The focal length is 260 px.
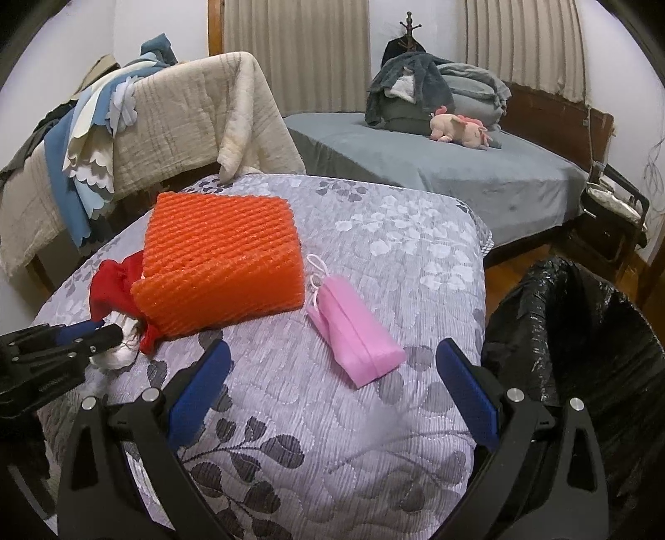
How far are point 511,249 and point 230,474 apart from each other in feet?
4.63

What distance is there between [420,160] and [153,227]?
0.71m

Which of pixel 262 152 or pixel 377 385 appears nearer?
pixel 377 385

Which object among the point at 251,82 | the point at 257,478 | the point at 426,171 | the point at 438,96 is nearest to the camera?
the point at 257,478

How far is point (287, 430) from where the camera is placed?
0.442 ft

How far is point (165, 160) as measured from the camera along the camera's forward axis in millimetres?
456

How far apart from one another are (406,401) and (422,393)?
0.041 ft

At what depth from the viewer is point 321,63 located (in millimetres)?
1892

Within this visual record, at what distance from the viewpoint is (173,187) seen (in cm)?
53.4

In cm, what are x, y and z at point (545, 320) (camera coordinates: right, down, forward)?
(16.7, 3.8, 14.7)

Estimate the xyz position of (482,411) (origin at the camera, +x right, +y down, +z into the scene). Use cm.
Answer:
(4.9, 4.6, 6.5)

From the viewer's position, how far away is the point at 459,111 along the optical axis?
103.1 cm

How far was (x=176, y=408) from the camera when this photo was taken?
6.1 centimetres

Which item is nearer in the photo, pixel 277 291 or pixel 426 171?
pixel 277 291

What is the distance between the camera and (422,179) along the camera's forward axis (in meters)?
0.61

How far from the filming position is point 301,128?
134.7cm

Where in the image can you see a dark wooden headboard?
(557, 112)

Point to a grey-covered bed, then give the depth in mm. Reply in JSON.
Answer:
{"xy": [436, 165], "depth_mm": 653}

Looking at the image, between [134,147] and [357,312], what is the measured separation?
2.013 ft
